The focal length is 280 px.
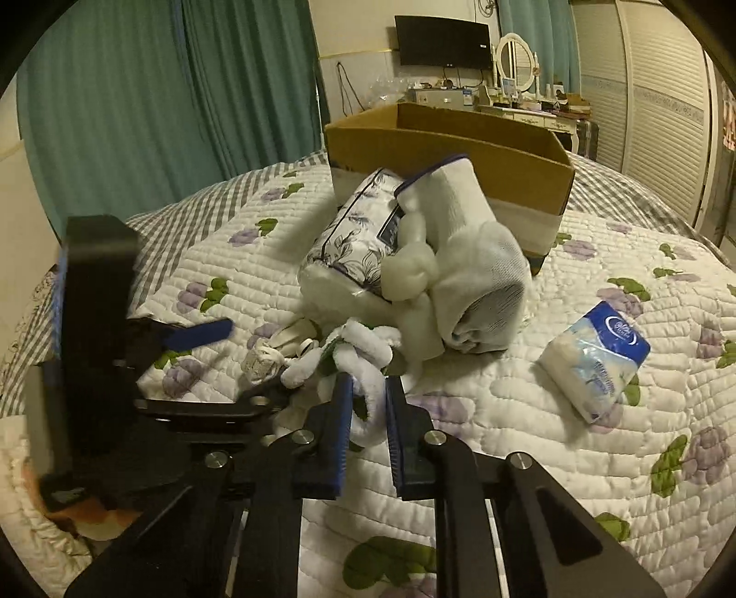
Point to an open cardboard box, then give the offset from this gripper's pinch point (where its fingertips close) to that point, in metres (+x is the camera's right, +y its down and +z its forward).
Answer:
(451, 152), offset (0.062, -0.155, 0.057)

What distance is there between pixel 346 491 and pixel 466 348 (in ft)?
0.33

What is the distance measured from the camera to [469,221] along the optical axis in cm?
15.0

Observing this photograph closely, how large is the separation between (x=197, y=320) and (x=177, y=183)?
152.1 cm

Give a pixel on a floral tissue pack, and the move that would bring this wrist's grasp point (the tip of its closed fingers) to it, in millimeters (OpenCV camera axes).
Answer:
(353, 244), offset (-10, -74, 32)

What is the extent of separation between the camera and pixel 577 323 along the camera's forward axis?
0.14m

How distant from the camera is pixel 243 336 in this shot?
0.23m

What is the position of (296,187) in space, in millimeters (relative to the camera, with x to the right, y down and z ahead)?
(-108, -180, 386)

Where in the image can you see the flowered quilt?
[598, 460]

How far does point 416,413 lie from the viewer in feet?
0.31

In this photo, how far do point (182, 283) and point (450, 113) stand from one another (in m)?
0.40

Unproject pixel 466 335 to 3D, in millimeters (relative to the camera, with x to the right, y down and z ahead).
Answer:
(51, 14, 140)

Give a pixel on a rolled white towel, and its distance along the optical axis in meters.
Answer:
[474,271], 0.128 meters

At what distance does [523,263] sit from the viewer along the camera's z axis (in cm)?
12.5

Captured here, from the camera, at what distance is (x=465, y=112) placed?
28.9cm

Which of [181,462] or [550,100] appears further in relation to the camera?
[550,100]

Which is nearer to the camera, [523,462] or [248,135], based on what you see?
[523,462]

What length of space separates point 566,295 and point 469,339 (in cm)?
13.0

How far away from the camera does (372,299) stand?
0.16 metres

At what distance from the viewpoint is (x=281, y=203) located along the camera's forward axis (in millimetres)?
362

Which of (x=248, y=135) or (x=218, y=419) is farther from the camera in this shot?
(x=248, y=135)
